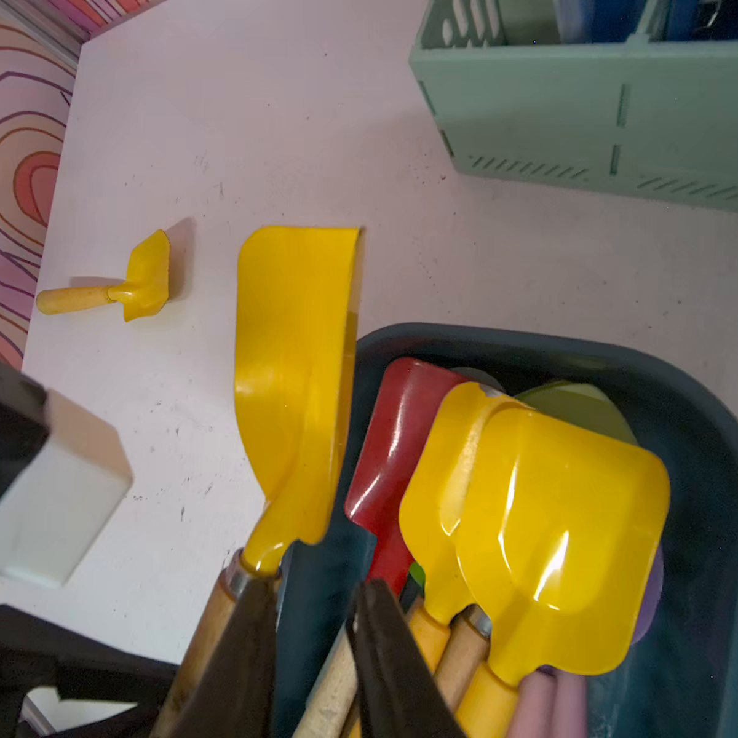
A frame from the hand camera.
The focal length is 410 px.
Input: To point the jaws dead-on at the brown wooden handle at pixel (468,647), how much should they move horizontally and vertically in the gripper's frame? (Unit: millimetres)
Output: 63 millimetres right, then 97 millimetres down.
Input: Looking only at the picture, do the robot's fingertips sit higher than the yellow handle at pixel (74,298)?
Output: No.
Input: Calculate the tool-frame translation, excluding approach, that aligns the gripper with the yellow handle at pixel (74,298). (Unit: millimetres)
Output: 263 millimetres left, then 44 millimetres down.
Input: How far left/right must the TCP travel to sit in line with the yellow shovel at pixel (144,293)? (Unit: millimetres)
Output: 170 millimetres left.
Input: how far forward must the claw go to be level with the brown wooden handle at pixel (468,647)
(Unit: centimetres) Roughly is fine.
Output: Approx. 5 centimetres.
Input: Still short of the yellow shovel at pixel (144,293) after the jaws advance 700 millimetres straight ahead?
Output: No.
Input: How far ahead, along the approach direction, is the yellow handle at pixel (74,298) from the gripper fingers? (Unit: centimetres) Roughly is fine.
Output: Approx. 35 centimetres.
